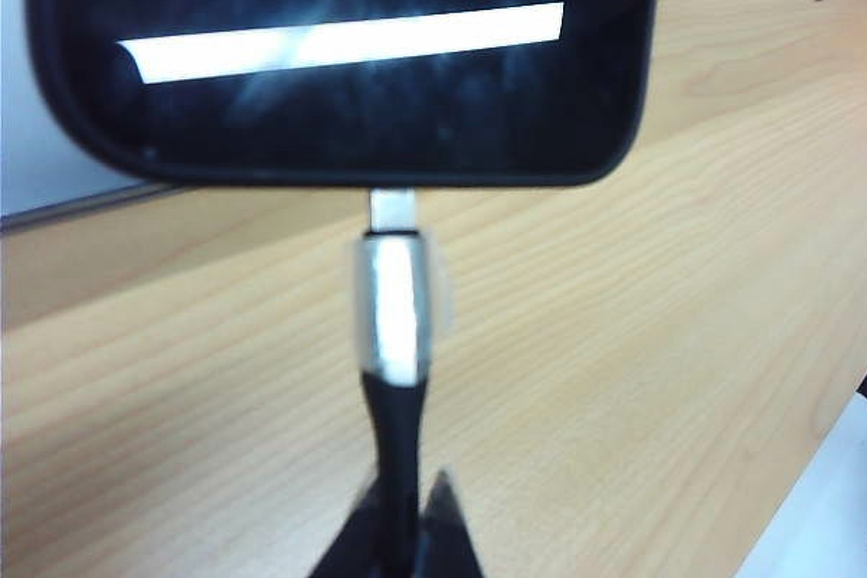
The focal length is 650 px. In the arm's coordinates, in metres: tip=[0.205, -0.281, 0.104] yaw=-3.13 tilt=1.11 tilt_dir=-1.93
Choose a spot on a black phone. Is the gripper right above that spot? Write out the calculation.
Black phone: pixel (411, 36)
Going straight down, the gripper lands at: (232, 522)
Offset right in the picture ≈ -0.026 m (measured parallel to the ground, though from here the point appears right of the landing spot)
Offset up in the picture ≈ 0.044 m
Picture right, in the arm's axes = (cos(yaw), sin(yaw)) = (cos(-3.13), sin(-3.13)) = (-1.000, -0.012)
Picture up, in the arm's axes = (-sin(yaw), cos(yaw)) = (0.012, -1.000)
Move = offset right * picture right + offset up * picture up = -0.026 * (-1.000, -0.012) + 0.044 * (0.012, -1.000) = (0.027, -0.044) m
New position = tip + move = (0.205, -0.281) + (0.027, -0.044) = (0.232, -0.325) m
Distance to move = sqrt(0.027^2 + (-0.044)^2) = 0.052 m
Lined up (within 0.02 m)? 0.052 >= 0.02, so no
